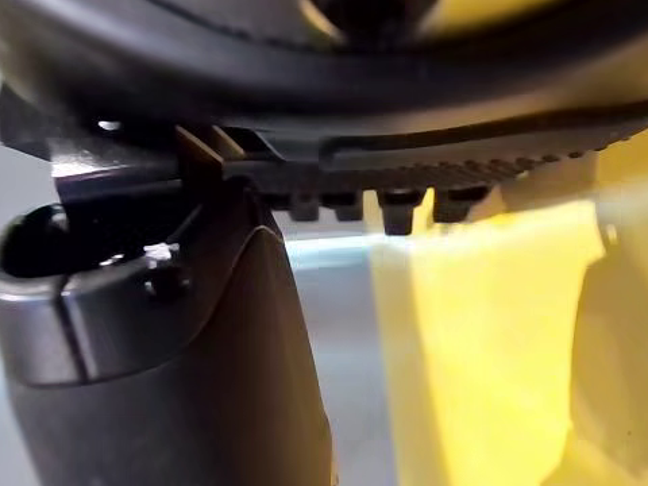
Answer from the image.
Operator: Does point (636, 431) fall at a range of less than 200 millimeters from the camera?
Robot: yes
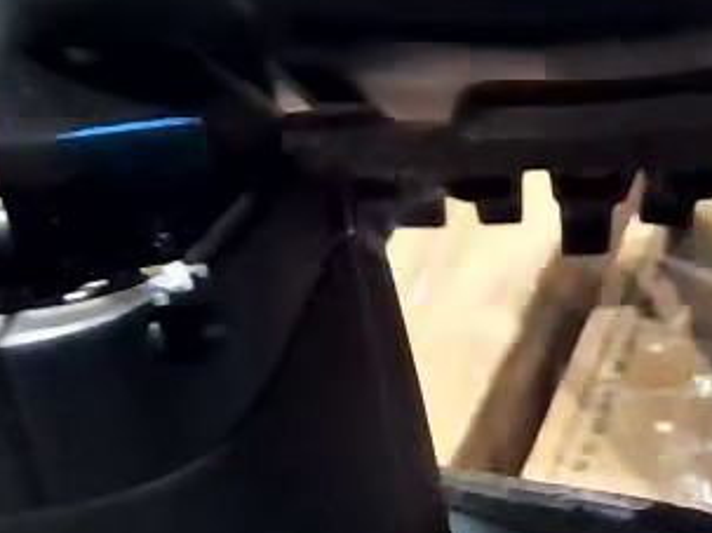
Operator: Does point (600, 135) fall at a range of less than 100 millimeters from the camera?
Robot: yes
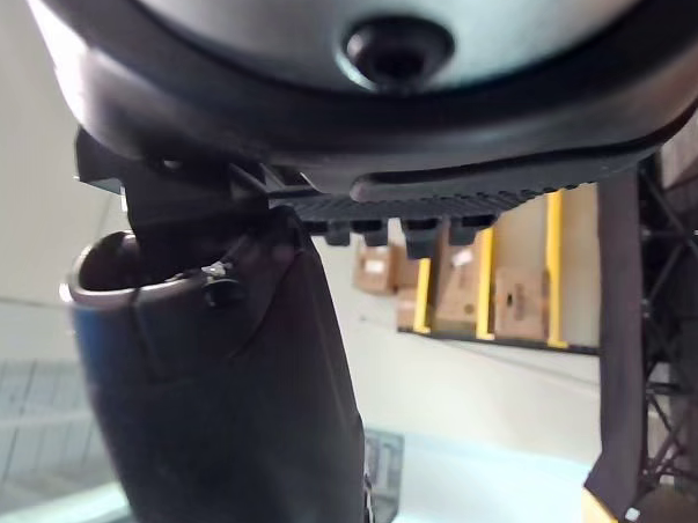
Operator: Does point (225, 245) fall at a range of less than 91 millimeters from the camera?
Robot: yes
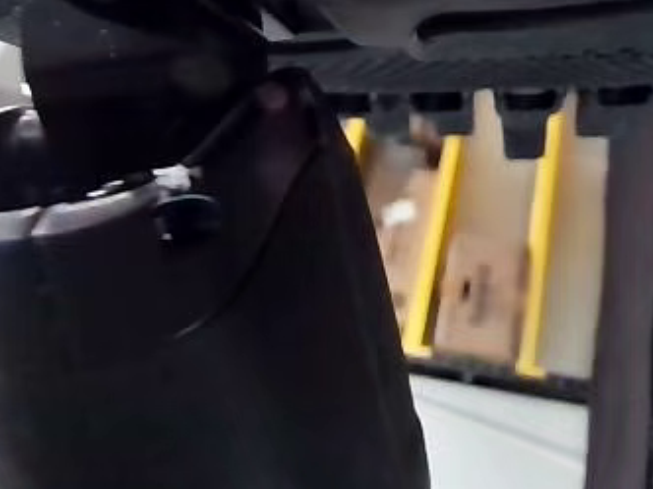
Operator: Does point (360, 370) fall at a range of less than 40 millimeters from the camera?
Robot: no
